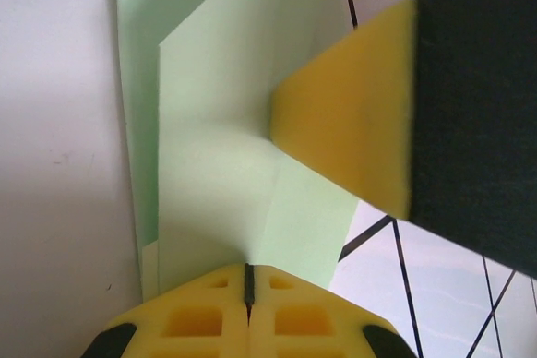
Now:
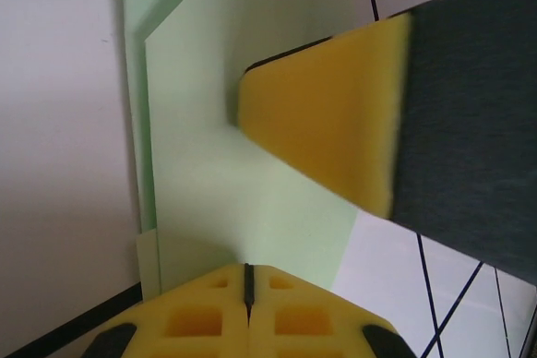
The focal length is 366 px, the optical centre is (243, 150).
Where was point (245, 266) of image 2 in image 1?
on the gripper
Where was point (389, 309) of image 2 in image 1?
out of view
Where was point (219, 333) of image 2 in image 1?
on the gripper
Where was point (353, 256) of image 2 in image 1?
hidden
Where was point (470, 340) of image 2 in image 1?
out of view
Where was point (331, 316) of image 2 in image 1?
on the gripper
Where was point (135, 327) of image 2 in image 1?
on the gripper
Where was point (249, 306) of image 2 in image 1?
on the gripper
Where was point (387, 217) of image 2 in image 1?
on the gripper
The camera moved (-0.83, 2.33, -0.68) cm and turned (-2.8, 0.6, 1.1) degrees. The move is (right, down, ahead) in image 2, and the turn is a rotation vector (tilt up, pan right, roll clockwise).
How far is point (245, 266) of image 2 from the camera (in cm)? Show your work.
In image 1: it moves with the camera, so can't triangulate
Depth by eye: about 8.9 cm
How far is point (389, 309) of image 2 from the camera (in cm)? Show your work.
In image 1: out of view, so can't triangulate
Depth by eye: about 15.2 cm
